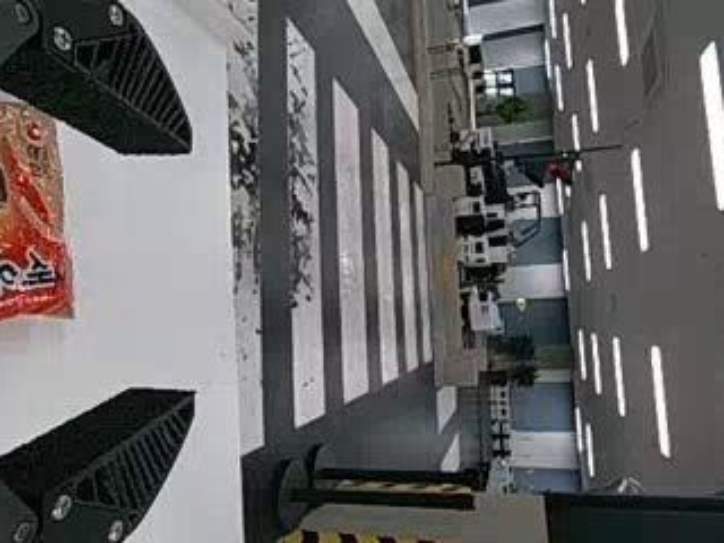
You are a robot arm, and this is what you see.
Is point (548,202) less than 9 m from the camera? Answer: No.
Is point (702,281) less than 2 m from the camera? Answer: No.
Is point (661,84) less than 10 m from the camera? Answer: Yes.
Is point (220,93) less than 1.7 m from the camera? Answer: Yes.
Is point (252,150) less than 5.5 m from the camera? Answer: Yes.
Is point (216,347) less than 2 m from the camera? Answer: Yes.
